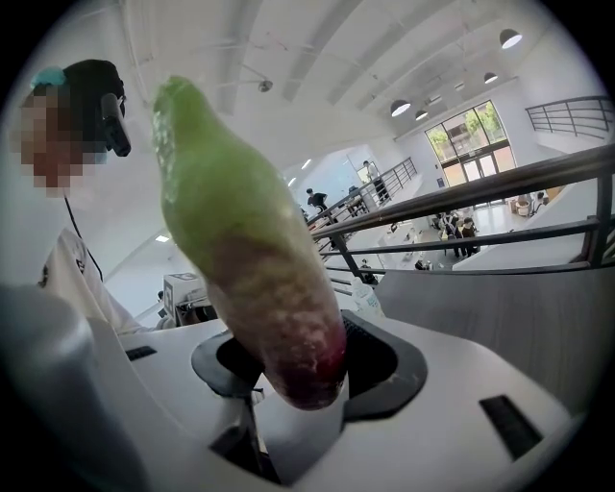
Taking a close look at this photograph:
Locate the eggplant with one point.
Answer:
(253, 259)

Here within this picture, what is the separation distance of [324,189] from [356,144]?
75.03 inches

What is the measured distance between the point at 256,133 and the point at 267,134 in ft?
0.82

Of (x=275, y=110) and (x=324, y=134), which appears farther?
(x=324, y=134)

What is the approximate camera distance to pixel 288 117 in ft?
9.07

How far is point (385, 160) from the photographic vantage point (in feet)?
15.57

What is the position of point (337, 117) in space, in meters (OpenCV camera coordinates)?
(0.859, -3.692, 3.458)

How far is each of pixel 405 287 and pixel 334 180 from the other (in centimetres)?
532.1

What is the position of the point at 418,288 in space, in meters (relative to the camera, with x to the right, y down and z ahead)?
(0.428, 0.178, 0.474)

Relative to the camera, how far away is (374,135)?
4.35 meters

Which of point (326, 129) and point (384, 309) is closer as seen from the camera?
point (384, 309)

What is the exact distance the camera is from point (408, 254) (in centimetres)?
404.0

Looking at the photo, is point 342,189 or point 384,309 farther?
point 342,189

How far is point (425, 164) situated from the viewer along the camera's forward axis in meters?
4.98

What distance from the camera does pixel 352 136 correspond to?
12.479 feet

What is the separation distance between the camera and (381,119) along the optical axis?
449.9 centimetres

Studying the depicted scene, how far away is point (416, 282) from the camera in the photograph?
0.51 metres

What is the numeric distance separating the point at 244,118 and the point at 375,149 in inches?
172.70
